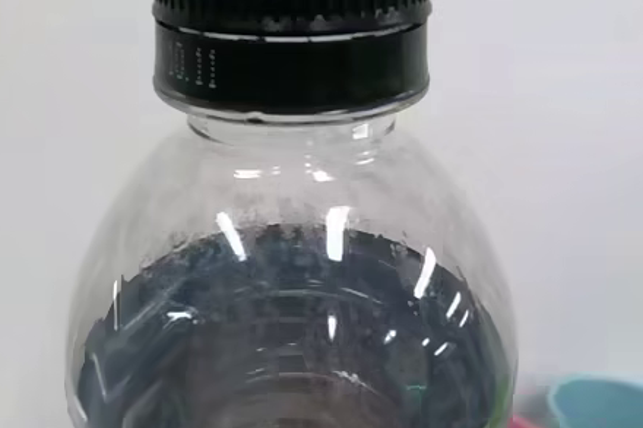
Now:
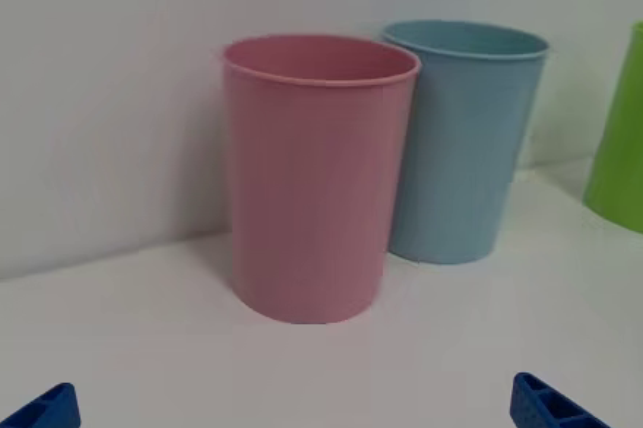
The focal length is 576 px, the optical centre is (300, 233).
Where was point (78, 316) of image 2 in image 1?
out of view
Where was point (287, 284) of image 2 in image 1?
out of view
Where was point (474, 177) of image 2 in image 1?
out of view
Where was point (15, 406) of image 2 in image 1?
out of view
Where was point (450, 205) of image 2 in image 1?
out of view
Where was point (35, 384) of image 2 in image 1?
out of view
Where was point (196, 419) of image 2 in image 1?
out of view
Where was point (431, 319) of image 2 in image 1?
out of view
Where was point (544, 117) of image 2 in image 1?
out of view
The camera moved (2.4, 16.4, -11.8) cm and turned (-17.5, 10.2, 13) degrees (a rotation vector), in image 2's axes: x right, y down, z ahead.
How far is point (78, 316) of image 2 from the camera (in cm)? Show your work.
Same point in image 1: out of view, so can't triangulate
Depth ≈ 51.8 cm
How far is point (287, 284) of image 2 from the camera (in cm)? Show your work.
Same point in image 1: out of view, so can't triangulate
Depth ≈ 49.7 cm
